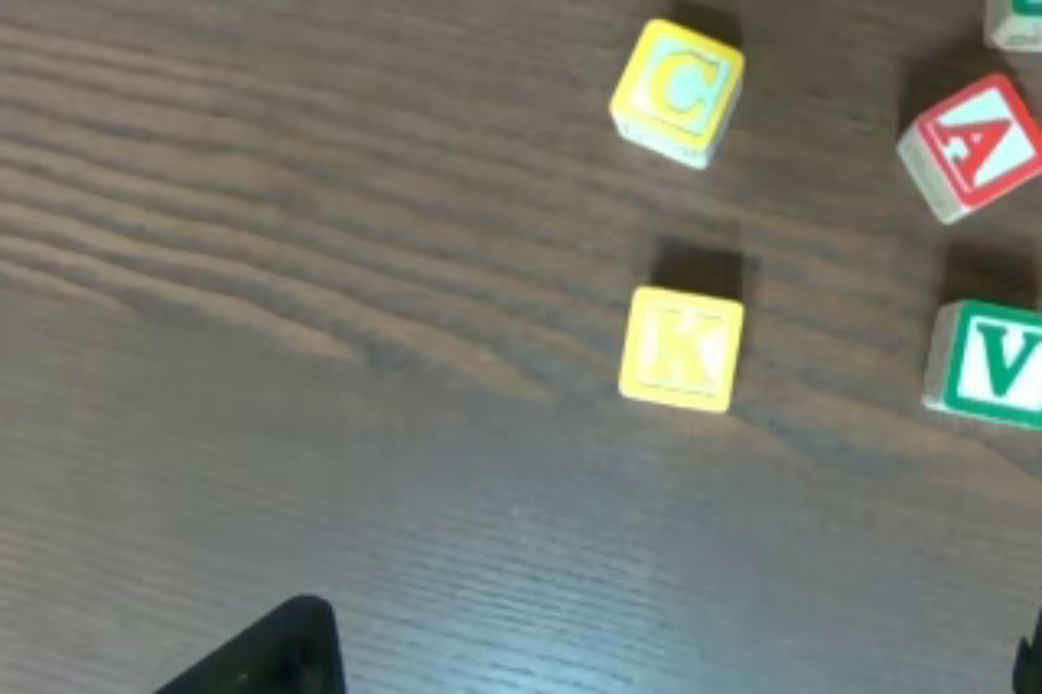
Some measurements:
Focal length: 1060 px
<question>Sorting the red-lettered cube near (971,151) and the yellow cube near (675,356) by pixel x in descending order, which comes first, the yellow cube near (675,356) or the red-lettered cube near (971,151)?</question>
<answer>the red-lettered cube</answer>
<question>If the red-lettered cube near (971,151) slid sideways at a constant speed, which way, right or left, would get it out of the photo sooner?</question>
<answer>right</answer>
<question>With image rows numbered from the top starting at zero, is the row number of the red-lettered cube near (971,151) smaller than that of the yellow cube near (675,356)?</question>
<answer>yes</answer>
